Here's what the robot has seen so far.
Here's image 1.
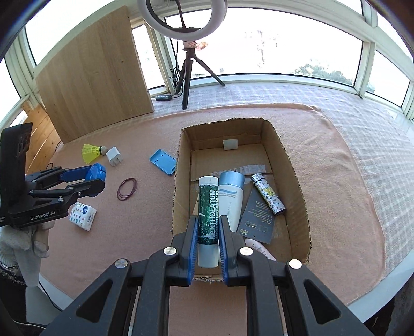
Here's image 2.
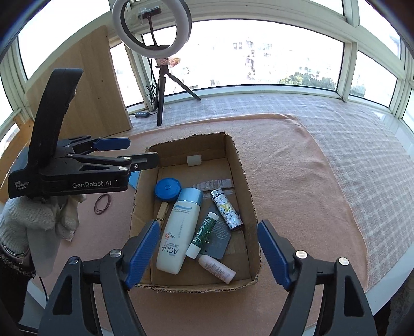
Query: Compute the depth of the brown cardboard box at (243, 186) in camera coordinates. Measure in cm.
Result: 23.8
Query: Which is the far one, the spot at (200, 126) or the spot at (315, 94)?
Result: spot at (315, 94)
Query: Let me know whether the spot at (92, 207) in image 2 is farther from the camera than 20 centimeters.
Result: Yes
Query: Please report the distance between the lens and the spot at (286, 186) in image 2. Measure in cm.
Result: 28.3
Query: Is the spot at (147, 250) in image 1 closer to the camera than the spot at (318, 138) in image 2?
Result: Yes
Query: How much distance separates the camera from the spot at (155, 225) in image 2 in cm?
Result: 10.0
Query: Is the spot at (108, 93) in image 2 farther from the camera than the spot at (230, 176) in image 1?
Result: Yes
